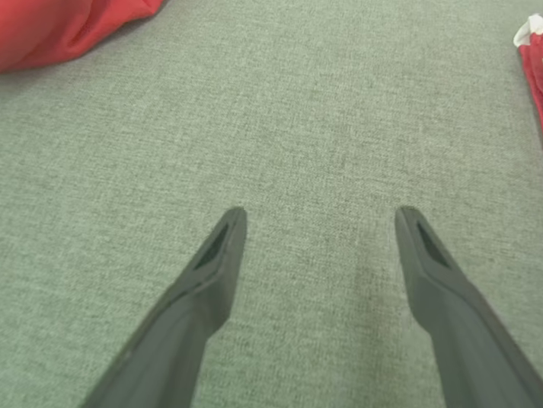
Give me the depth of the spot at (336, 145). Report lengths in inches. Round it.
I'd estimate 7 inches.

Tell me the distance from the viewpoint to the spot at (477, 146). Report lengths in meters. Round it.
I'd estimate 0.16 meters.

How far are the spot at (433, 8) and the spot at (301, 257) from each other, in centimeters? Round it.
roughly 22 centimeters

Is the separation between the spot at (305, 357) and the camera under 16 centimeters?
Yes

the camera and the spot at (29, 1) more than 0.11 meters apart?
Yes

